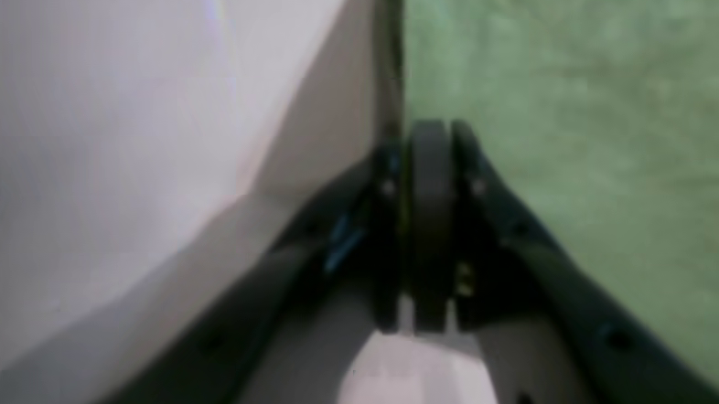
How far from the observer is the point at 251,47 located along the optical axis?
0.459ft

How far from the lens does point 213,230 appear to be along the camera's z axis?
0.135m

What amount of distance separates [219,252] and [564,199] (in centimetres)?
10.2

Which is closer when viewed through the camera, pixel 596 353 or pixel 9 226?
pixel 596 353

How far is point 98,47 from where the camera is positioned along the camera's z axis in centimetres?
13.2

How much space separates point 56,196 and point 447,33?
113mm

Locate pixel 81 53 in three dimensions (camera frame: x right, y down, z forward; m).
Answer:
(-0.068, -0.037, 0.131)

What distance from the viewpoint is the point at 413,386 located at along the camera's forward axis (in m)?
0.144

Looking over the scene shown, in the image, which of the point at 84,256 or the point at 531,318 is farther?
the point at 84,256

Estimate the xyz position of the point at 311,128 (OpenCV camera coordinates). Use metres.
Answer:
(-0.013, -0.021, 0.142)

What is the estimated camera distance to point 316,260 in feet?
0.256

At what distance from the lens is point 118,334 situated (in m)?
0.129

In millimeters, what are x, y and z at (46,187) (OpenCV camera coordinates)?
(-73, -4, 128)

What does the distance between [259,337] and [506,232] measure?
0.137 ft

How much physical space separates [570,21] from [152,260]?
147 millimetres

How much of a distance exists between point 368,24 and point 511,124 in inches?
2.10

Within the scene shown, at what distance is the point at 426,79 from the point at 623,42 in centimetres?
7.7

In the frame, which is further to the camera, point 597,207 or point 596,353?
point 597,207

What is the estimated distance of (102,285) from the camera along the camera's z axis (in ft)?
0.422

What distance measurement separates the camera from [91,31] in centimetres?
13.1

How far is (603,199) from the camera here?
152 millimetres
